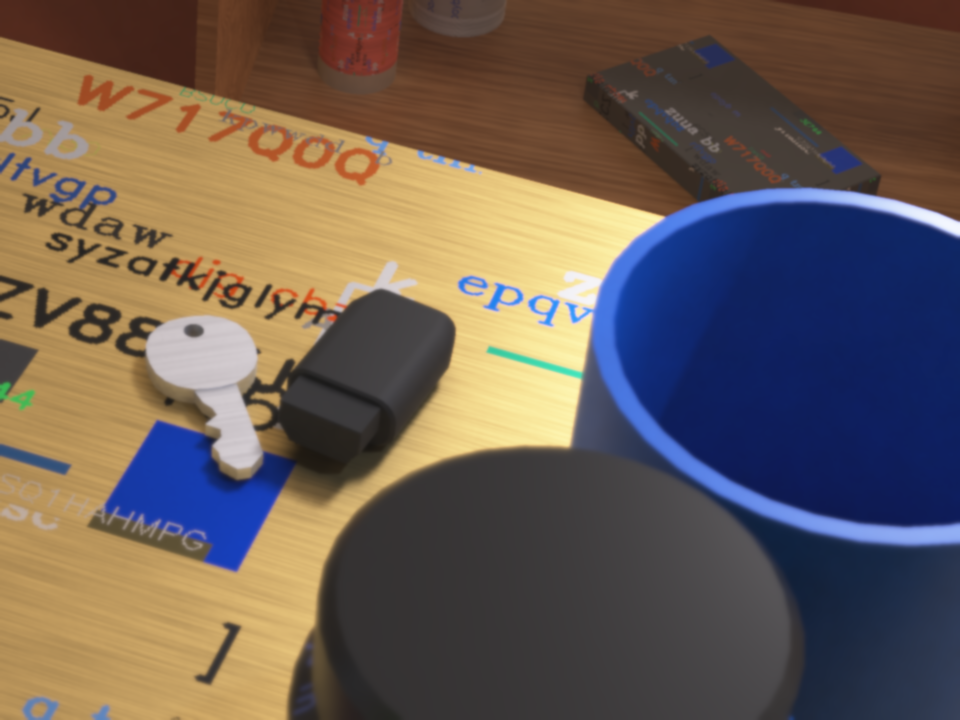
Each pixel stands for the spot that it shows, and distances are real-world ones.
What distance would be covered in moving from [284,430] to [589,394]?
0.414 feet

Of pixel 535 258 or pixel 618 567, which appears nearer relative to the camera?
pixel 618 567

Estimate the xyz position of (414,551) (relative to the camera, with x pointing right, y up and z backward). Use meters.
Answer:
(-0.008, -0.022, -0.290)

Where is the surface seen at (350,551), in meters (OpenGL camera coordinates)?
(-0.015, -0.022, -0.289)

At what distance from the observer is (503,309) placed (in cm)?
50.4

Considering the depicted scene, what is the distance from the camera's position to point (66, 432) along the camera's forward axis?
464 millimetres

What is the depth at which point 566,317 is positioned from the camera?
1.653ft

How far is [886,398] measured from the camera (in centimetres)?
39.9

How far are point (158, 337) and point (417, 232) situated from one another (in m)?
0.066

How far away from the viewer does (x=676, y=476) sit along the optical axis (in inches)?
13.05

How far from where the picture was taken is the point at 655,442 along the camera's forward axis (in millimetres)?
334

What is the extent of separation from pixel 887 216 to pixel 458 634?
5.01 inches

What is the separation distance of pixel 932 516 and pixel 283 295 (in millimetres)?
152

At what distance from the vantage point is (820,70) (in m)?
1.730

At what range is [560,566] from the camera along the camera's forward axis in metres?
0.291

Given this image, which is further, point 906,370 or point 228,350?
point 228,350

